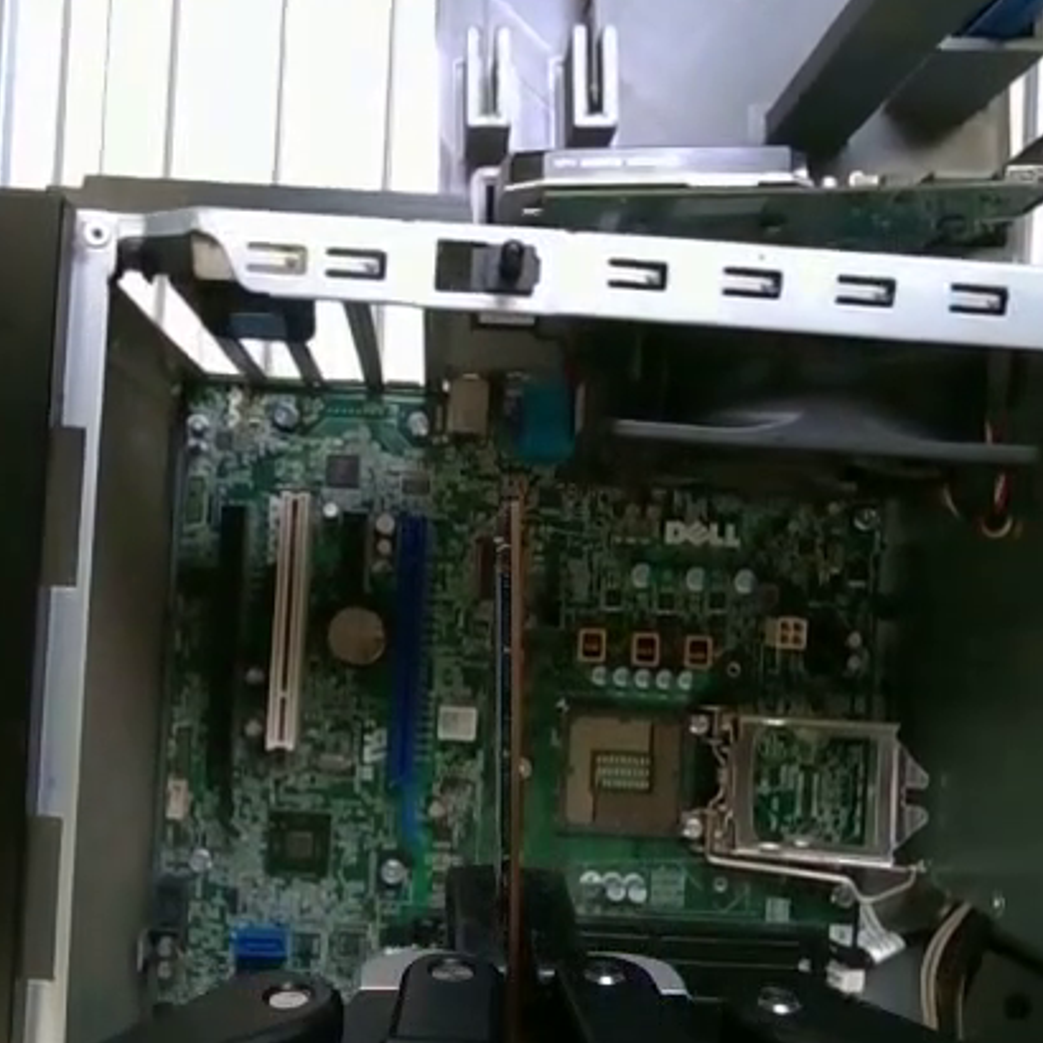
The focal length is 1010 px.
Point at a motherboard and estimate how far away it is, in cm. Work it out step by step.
Position in the image: (339, 761)
Edge pixels: (168, 687), (883, 701)
Apparent size = sqrt((883 - 168)**2 + (701 - 687)**2) = 715 px
True size ~ 24.7 cm
Distance from the camera = focal length * true size / apparent size = 1010 * 24.7 / 715 = 34.9 cm
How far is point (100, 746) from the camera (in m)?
0.293
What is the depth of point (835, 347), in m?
0.206
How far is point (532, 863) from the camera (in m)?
0.345
